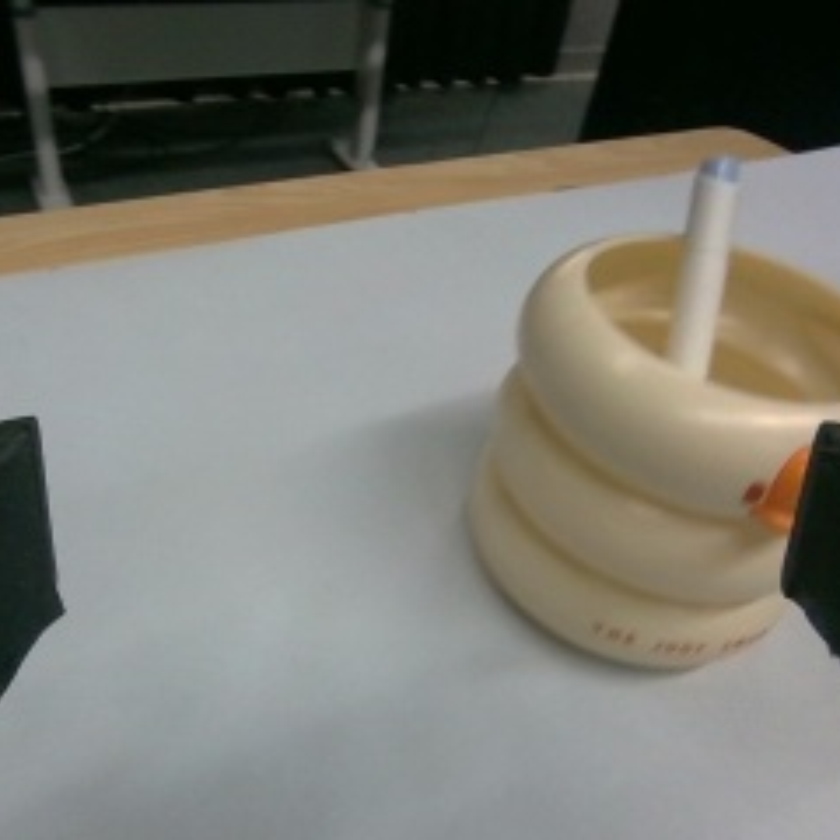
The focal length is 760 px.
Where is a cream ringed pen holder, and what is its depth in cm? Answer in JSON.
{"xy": [638, 449], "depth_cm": 17.7}
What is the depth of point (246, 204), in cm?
46.7
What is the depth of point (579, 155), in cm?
58.0
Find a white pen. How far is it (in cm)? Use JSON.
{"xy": [715, 190], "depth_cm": 21.2}
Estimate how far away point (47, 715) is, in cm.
20.0
